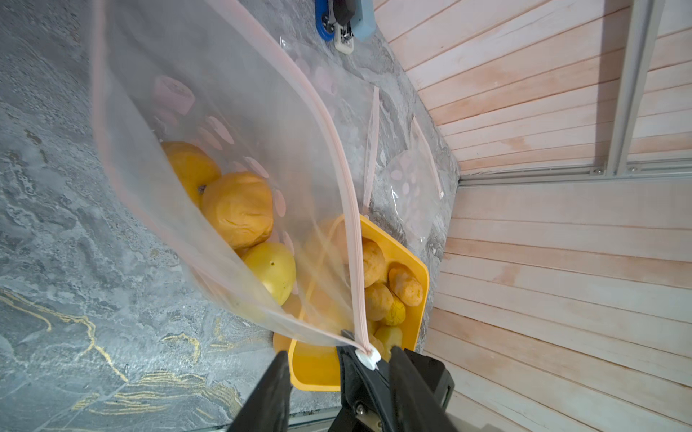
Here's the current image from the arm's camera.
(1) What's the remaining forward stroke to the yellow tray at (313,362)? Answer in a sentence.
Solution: Counting only the direction the gripper points, the yellow tray at (313,362) is ahead of the jaw tips by 18.2 cm.
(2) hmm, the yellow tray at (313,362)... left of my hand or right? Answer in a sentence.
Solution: Measured against the claw, the yellow tray at (313,362) lies left.
